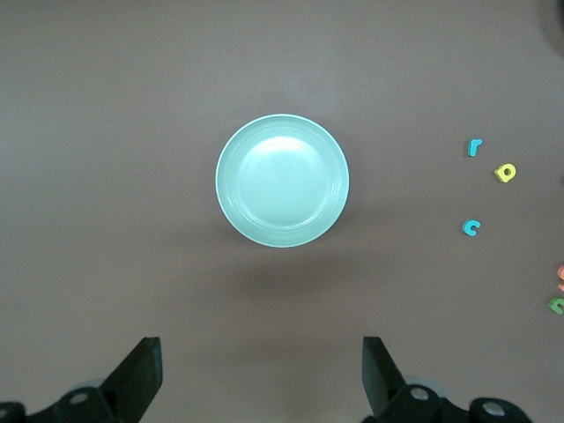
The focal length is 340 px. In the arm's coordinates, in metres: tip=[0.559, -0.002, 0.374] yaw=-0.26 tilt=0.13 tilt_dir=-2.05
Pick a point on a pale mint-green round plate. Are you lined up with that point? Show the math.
Pale mint-green round plate: at (283, 171)
Going straight down, the gripper lands at: (284, 204)
Offset right in the picture ≈ -0.001 m
Offset up in the picture ≈ 0.050 m
Picture right, in the arm's axes = (cos(yaw), sin(yaw)) = (cos(-0.26), sin(-0.26)) = (0.966, -0.257)
Picture up, in the arm's axes = (-sin(yaw), cos(yaw)) = (0.257, 0.966)
Move = offset right × picture right + offset up × picture up = -0.001 × (0.966, -0.257) + 0.050 × (0.257, 0.966) = (0.012, 0.049) m
Goal = tip + move = (0.559, -0.002) + (0.012, 0.049) = (0.571, 0.047) m
Distance to move = √(0.012² + 0.049²) = 0.050 m
Lined up (within 0.02 m)? 0.050 ≥ 0.02, so no
